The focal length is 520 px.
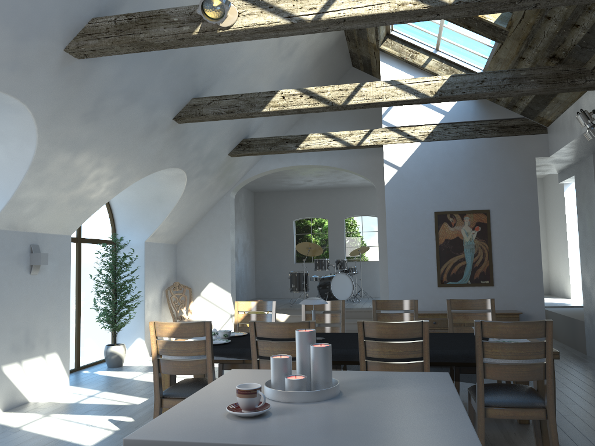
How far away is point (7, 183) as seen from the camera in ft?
16.0

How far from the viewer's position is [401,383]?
2.15 meters

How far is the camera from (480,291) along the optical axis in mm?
7022

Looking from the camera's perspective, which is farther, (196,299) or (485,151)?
(196,299)

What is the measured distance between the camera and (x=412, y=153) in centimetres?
734

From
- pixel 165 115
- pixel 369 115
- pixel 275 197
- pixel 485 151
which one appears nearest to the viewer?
pixel 165 115

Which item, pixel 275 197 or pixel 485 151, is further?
pixel 275 197

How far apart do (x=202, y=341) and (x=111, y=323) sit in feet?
13.8

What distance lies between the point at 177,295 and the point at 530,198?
596 centimetres

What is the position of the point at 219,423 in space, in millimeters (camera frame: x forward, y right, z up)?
(1662, -250, -645)

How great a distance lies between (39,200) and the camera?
208 inches

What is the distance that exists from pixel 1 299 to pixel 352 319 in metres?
6.34

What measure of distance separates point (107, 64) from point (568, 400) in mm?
5343

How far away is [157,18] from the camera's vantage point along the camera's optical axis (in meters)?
3.88

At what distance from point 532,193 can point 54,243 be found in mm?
6123

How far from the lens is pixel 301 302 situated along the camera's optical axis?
14.3 feet

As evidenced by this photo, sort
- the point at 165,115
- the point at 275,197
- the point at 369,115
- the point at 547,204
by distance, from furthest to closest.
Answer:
1. the point at 275,197
2. the point at 547,204
3. the point at 369,115
4. the point at 165,115

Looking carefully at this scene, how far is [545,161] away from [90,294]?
6837 mm

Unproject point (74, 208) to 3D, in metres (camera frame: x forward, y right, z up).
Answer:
(5.87, -2.55, 0.17)

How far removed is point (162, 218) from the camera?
8033 millimetres

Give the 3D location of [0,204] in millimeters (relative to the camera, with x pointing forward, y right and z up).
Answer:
(4961, -2856, 176)

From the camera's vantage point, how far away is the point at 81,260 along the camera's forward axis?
288 inches

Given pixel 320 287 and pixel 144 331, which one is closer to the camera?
pixel 144 331
